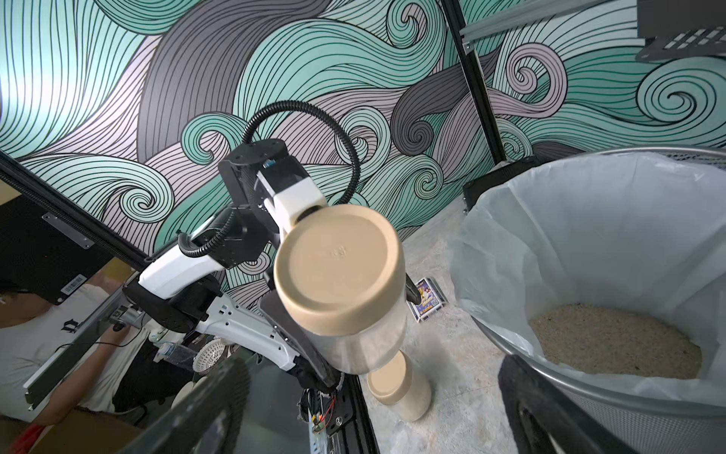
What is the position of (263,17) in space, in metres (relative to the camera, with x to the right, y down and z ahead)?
(-0.243, -0.441, 0.580)

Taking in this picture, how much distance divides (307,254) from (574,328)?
1.579ft

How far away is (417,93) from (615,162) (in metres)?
0.571

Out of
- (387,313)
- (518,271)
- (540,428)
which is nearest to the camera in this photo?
(540,428)

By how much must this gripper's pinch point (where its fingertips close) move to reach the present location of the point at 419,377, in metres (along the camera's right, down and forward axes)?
(0.089, 0.208, 0.367)

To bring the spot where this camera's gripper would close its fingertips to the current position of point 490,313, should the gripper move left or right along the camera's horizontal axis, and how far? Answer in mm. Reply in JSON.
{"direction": "right", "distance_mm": 120}

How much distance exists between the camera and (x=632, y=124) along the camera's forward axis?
1.587 feet

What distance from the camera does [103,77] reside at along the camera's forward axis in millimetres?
534

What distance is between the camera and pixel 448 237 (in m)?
0.767

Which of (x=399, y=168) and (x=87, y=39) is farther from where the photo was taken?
(x=399, y=168)

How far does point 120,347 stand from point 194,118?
1.318 m

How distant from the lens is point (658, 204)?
271 millimetres

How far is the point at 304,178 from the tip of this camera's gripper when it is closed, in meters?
0.131

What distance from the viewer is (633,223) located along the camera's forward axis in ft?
0.992

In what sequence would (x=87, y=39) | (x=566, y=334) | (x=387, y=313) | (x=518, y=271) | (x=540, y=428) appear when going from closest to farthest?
(x=540, y=428)
(x=387, y=313)
(x=518, y=271)
(x=566, y=334)
(x=87, y=39)

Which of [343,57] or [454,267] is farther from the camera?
[343,57]

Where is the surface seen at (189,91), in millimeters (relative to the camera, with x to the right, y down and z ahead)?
(-416, -286, 586)

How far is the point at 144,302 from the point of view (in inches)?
16.36

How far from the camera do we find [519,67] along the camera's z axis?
2.056 ft

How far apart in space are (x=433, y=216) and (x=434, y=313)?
0.406m

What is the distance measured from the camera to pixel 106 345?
124.6cm

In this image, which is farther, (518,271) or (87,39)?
(87,39)

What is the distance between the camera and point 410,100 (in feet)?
2.483

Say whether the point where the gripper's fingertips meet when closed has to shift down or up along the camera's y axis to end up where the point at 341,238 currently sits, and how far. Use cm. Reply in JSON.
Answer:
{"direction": "up", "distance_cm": 4.3}

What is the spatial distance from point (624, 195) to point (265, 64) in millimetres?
713

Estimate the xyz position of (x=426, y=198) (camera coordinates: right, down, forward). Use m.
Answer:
(0.199, -0.085, 0.895)

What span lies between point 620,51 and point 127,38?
94.2 cm
